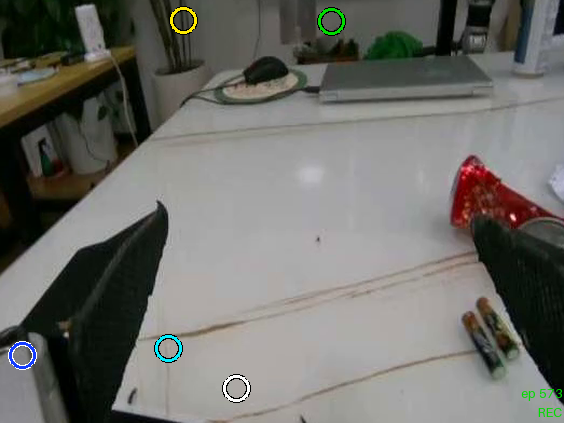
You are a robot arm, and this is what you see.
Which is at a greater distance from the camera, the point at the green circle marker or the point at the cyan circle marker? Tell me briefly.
The point at the green circle marker, by depth.
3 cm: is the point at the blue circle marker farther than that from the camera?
Yes.
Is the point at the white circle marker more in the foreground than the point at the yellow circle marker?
Yes.
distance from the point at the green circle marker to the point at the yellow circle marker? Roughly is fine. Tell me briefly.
They're about 103 cm apart.
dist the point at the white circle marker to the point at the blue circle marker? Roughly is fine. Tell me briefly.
I'd say 20 cm.
